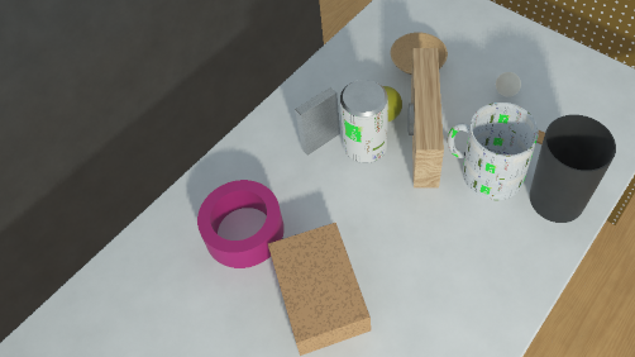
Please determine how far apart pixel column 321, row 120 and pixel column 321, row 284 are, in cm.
24.6
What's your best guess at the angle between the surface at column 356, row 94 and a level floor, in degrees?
0
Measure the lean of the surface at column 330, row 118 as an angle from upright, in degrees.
0
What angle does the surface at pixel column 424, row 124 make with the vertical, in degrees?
90
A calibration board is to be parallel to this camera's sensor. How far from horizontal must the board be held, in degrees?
32
